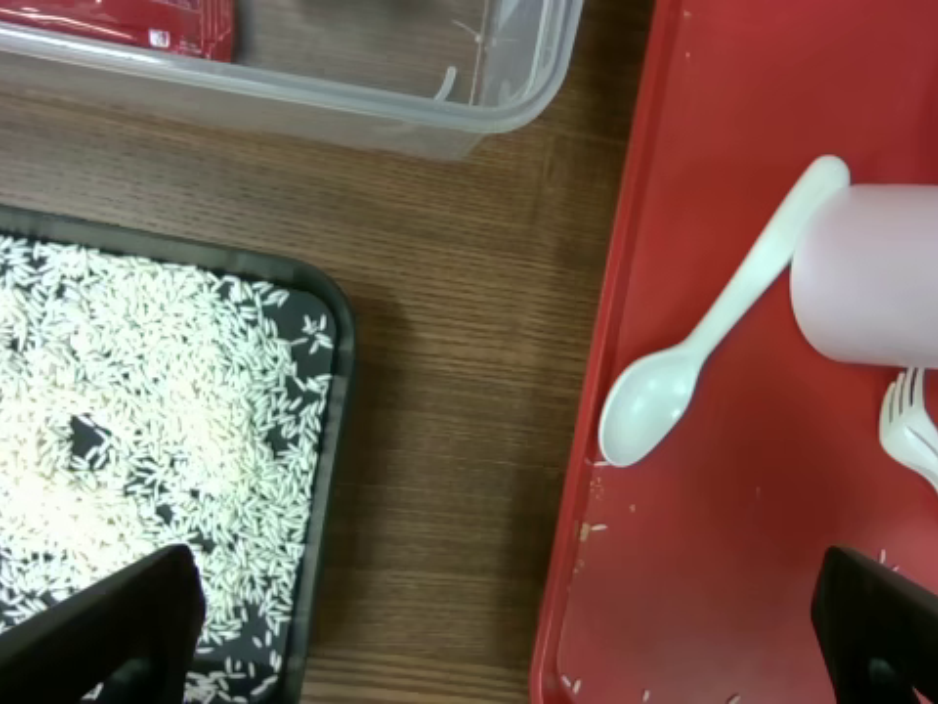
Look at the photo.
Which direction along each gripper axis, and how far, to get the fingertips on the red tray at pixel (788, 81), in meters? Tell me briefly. It's 0.116 m right, 0.059 m up and 0.219 m forward.
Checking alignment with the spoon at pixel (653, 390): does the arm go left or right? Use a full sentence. With the gripper as reference, the spoon at pixel (653, 390) sits to the right.
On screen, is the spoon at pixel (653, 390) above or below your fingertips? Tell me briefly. In the picture, the spoon at pixel (653, 390) is above the fingertips.
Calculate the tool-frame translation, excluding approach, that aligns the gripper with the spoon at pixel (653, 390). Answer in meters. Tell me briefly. You'd move 0.058 m right and 0.056 m down.
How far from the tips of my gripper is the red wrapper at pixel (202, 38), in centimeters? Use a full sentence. The gap from the gripper tips to the red wrapper at pixel (202, 38) is around 22.3 cm.
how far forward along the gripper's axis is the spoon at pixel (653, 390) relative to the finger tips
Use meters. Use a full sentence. Projected onto the approach axis, the distance from the fingertips to the spoon at pixel (653, 390) comes to 0.157 m.
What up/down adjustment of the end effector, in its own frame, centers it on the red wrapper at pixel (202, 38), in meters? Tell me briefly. Move 0.075 m up.
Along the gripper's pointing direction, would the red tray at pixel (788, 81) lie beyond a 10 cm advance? yes
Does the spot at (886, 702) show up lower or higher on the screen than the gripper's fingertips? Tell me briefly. In the photo, the spot at (886, 702) appears lower than the gripper's fingertips.
